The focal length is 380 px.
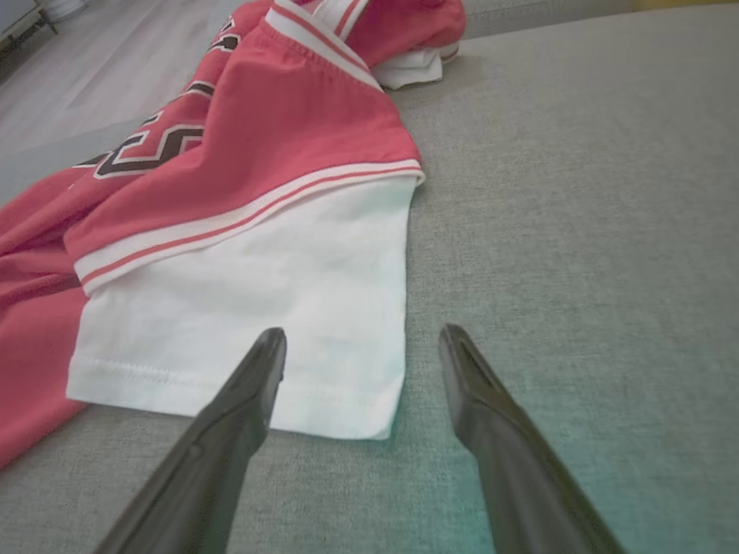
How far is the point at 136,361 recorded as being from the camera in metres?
0.15

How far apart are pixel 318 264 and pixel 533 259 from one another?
0.295 ft

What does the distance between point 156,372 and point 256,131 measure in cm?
12.5

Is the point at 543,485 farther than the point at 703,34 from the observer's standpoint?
No

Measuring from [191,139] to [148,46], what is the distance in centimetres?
198.7

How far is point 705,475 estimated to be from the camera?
10.8 centimetres

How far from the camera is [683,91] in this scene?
0.21 meters

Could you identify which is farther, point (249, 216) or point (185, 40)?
point (185, 40)

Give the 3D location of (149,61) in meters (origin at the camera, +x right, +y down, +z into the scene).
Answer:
(-0.903, -0.884, 1.569)

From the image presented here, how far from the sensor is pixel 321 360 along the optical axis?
145 mm

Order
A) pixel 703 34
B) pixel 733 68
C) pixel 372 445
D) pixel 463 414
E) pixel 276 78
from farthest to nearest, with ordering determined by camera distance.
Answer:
1. pixel 703 34
2. pixel 733 68
3. pixel 276 78
4. pixel 372 445
5. pixel 463 414

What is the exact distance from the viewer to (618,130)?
20.0 cm

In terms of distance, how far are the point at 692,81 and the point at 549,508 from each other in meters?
0.27

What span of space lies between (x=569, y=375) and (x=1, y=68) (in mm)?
3290

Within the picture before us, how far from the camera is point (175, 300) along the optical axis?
164mm

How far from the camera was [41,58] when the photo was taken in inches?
80.15

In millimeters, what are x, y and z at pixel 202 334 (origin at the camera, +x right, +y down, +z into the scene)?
(-72, 24, 158)

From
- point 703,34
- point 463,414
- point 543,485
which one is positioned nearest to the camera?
point 543,485

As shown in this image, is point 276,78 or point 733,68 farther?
point 733,68

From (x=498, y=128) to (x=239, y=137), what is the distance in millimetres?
137

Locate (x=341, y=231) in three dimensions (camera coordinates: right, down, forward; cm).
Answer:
(-1.3, -2.0, 17.4)

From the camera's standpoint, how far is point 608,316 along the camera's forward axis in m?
0.14

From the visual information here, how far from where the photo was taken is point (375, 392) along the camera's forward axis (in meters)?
0.14
